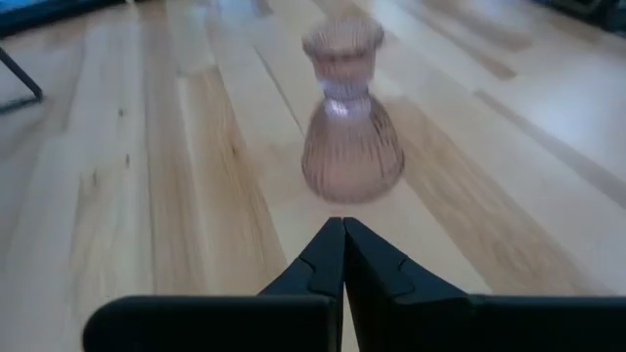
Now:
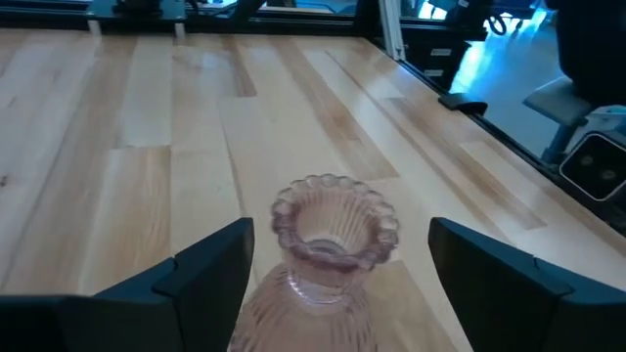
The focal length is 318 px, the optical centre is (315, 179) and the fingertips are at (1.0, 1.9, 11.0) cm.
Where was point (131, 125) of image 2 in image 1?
[183, 59]
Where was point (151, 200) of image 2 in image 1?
[216, 101]
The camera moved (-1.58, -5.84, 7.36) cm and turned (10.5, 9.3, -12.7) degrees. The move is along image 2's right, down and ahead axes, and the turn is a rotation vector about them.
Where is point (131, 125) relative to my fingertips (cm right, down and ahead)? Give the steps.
In image 1: (183, 59)
Lens distortion: small
Corrected for the turn = (183, 59) rotated by (-10.5, -9.3, 12.7) degrees = (153, 84)
Disparity in y = 84 - 125 = -41 px
Pixels from centre = 84 - 179 = -95 px
Depth = (focal length * move down - pixels from centre * move ahead) / disparity = (318 * (-5.84) - (-95) * 7.36) / (-41) = (-1857.12 - (-699.2)) / (-41) = -1157.92 / (-41) = 28.2 cm
Right of the camera = (x - centre x) * depth / focal length = (131 - 315) * 28.2 / 318 = -16.3 cm
Down from the camera = (y - centre y) * depth / focal length = (125 - 179) * 28.2 / 318 = -4.8 cm
From the fingertips = (right, down, depth) - fingertips = (-16.3, -4.8, 28.2) - (1.0, 1.9, 11.0) = (-17.3, -6.7, 17.2) cm
Between the fingers? no
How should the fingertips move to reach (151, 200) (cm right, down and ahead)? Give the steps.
In image 1: (216, 101)
Lens distortion: small
Corrected for the turn = (216, 101) rotated by (-10.5, -9.3, 12.7) degrees = (175, 132)
Disparity in y = 132 - 200 = -68 px
Pixels from centre = 132 - 179 = -47 px
Depth = (focal length * move down - pixels from centre * move ahead) / disparity = (318 * (-5.84) - (-47) * 7.36) / (-68) = (-1857.12 - (-345.92)) / (-68) = -1511.2 / (-68) = 22.2 cm
Right of the camera = (x - centre x) * depth / focal length = (151 - 315) * 22.2 / 318 = -11.4 cm
Down from the camera = (y - centre y) * depth / focal length = (200 - 179) * 22.2 / 318 = 1.5 cm
From the fingertips = (right, down, depth) - fingertips = (-11.4, 1.5, 22.2) - (1.0, 1.9, 11.0) = (-12.4, -0.4, 11.2) cm
Between the fingers? no
